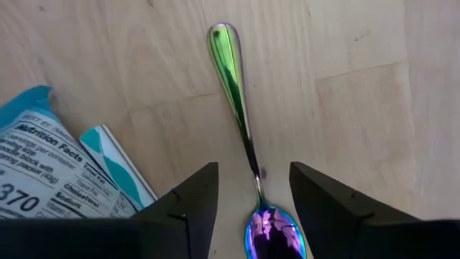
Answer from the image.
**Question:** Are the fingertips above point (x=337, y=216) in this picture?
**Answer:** yes

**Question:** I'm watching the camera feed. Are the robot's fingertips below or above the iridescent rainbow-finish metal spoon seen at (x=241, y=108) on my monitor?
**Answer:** below

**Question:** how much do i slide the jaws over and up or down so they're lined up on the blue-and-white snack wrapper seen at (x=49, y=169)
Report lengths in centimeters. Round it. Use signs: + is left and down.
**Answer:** 8, -1

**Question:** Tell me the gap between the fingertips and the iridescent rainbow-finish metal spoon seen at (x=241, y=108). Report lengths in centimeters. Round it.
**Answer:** 3

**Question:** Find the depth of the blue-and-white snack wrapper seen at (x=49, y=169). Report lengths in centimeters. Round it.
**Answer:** 9

